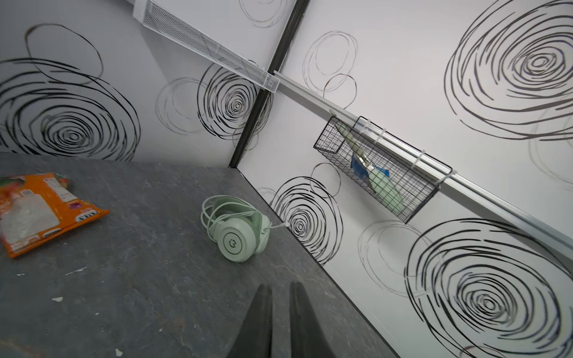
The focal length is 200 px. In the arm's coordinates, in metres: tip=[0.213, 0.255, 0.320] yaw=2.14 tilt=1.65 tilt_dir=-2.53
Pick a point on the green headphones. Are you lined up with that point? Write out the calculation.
Green headphones: at (237, 239)
Where the gripper would land if lowered vertically: below the image
Error right in the image ~ 0.018 m
Error up in the image ~ 0.316 m
Image right, in the arm's axes = (cos(yaw), sin(yaw)) = (cos(2.14), sin(2.14)) = (-0.539, 0.842)
Image up, in the arm's axes = (-sin(yaw), cos(yaw)) = (-0.842, -0.539)
Move = error right * image right + error up * image up = 0.018 * (-0.539, 0.842) + 0.316 * (-0.842, -0.539) = (-0.276, -0.155) m
New position = tip + move = (0.213, 0.255) + (-0.276, -0.155) = (-0.063, 0.100) m
Distance to move = sqrt((-0.276)**2 + (-0.155)**2) = 0.317 m
Lined up (within 0.02 m)? 0.317 >= 0.02, so no
